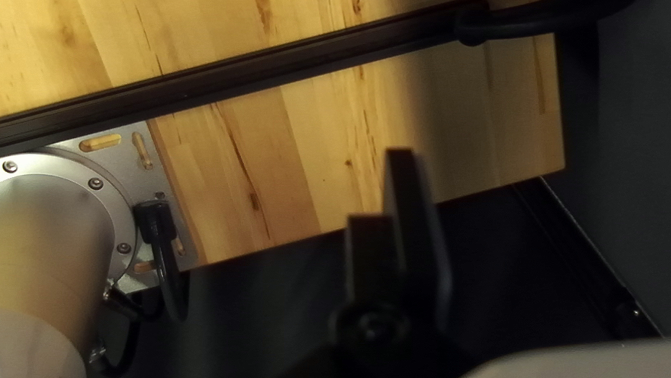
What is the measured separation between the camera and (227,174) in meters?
0.544

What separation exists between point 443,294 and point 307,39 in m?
0.412

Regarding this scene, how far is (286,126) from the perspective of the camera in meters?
0.533

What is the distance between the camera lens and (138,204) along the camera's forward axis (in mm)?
542

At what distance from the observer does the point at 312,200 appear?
56.5cm

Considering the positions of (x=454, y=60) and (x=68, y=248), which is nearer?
(x=68, y=248)

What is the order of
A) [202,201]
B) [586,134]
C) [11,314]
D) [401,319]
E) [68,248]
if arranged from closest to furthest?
[401,319], [11,314], [68,248], [202,201], [586,134]

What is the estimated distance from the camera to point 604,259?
2.518ft

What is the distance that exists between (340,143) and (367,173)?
33mm

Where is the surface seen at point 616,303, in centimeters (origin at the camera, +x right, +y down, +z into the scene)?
(26.6, 10.8, 72.8)

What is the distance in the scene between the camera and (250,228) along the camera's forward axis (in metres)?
0.569

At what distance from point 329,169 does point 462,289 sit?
12.67 inches

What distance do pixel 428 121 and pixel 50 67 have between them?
0.257 metres

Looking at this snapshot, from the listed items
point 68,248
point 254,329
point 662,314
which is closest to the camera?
point 68,248

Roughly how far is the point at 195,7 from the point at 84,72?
0.085m

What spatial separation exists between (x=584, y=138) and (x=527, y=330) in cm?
19.6

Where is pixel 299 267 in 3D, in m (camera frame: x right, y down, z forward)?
(-0.041, 0.088, 0.854)

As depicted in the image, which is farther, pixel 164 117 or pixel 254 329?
pixel 254 329

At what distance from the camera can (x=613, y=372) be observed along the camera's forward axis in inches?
2.99

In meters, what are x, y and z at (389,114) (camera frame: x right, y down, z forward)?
(0.038, -0.052, 0.539)

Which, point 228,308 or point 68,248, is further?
point 228,308

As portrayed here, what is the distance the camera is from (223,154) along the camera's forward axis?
536 millimetres

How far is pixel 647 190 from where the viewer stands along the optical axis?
2.088 ft
